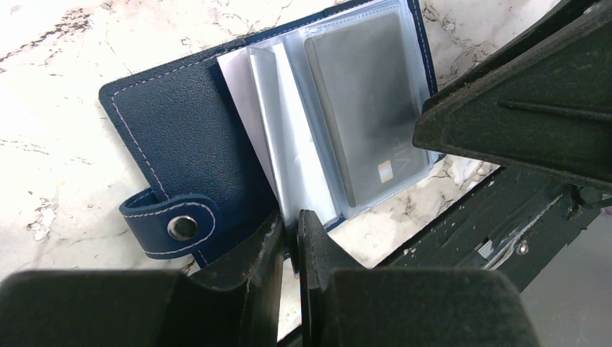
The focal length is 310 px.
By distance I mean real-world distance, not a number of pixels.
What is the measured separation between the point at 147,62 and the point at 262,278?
0.096 m

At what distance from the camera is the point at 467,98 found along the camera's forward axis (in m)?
0.123

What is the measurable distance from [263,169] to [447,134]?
81 millimetres

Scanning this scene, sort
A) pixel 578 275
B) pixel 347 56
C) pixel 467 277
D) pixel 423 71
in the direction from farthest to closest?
pixel 578 275 > pixel 423 71 > pixel 347 56 > pixel 467 277

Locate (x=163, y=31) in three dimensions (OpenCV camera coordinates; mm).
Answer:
(-57, -57, 120)

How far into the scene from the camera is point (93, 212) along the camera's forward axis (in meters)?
0.120

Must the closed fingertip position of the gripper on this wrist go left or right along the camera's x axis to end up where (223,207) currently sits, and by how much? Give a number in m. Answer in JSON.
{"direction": "left", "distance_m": 0.032}

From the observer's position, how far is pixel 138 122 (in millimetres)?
120

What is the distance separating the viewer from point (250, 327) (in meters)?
0.060

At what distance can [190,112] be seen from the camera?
0.129 m

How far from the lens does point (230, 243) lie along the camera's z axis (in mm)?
145

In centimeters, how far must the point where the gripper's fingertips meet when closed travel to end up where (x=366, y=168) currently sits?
4.5

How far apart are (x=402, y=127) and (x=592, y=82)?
0.255ft

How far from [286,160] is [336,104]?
1.40 inches

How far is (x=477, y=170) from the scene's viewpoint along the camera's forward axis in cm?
22.5

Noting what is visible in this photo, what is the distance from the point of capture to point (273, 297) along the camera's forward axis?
0.103m

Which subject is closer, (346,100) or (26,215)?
(26,215)

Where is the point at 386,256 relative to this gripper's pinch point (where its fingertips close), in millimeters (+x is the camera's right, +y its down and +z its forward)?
(56, 31, 49)

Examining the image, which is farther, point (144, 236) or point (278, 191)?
point (278, 191)

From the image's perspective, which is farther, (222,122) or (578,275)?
(578,275)

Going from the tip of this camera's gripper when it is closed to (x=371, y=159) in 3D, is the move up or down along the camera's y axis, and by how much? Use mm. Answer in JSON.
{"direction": "up", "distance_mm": 28}

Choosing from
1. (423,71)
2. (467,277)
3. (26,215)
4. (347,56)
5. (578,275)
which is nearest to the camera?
(467,277)

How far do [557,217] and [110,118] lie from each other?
355 millimetres

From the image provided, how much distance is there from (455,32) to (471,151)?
0.104 metres

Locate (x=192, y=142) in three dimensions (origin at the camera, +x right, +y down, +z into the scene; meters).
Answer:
(-0.049, -0.014, 0.131)

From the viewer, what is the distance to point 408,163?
0.570 feet

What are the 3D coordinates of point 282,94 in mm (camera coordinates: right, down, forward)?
(-11, -36, 136)
